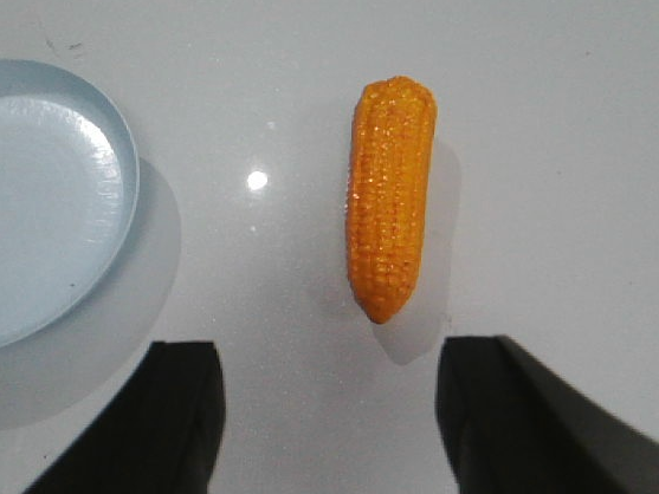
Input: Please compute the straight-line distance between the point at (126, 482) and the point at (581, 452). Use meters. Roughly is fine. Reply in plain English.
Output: Estimated: 0.06 meters.
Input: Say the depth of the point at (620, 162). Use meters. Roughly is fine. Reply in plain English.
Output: Roughly 0.33 meters from the viewpoint.
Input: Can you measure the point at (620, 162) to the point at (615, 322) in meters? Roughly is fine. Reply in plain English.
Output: They're about 0.09 meters apart.
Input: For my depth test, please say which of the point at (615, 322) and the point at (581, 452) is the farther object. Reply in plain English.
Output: The point at (615, 322) is the more distant one.
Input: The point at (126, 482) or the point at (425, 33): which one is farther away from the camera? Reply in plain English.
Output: The point at (425, 33) is more distant.
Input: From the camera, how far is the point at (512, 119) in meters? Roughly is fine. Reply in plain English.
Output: Its depth is about 0.35 meters.
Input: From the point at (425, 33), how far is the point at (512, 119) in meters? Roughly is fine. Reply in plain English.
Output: ~0.09 meters
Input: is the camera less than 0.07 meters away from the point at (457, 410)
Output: no
